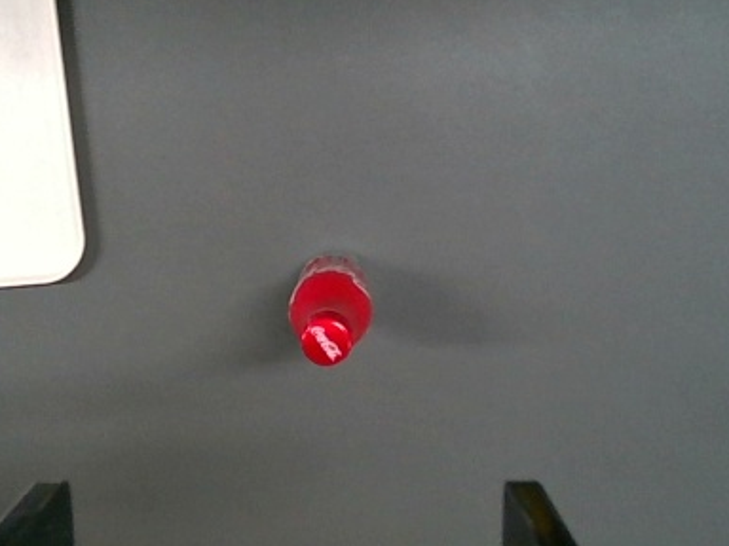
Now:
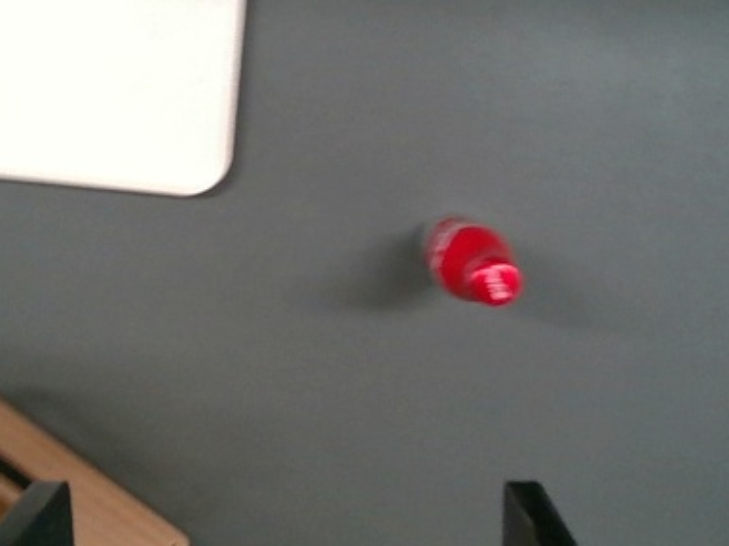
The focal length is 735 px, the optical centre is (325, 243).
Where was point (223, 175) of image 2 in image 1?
[82, 254]
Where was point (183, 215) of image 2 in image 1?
[53, 301]
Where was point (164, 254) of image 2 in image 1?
[41, 347]
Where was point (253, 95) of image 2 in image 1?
[97, 167]
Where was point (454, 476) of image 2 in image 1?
[388, 519]
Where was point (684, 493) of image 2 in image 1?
[633, 493]
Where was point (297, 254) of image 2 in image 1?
[176, 322]
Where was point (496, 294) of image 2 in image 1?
[331, 353]
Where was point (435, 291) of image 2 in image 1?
hidden
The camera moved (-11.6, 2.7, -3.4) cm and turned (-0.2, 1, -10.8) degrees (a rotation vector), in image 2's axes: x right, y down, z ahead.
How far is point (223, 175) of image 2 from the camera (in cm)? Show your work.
Match in image 1: (82, 254)
Lens distortion: small
With the camera's turn undone = (82, 254) rotated by (0.2, -1, 10.8) degrees = (70, 204)
Shift in x = 70 − 223 = -153 px
Pixels from centre = 70 − 325 = -255 px
Depth = (focal length × move right − pixels from centre × move ahead) / shift = (735 × (-11.6) − (-255) × (-3.4)) / (-153) = (-8526 − 867) / (-153) = -9393 / (-153) = 61.4 cm
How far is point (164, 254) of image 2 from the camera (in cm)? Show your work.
Match in image 1: (41, 347)
Lens distortion: small
With the camera's turn undone = (41, 347) rotated by (0.2, -1, 10.8) degrees = (12, 289)
Shift in x = 12 − 164 = -152 px
Pixels from centre = 12 − 325 = -313 px
Depth = (focal length × move right − pixels from centre × move ahead) / shift = (735 × (-11.6) − (-313) × (-3.4)) / (-152) = (-8526 − 1064.2) / (-152) = -9590.2 / (-152) = 63.1 cm
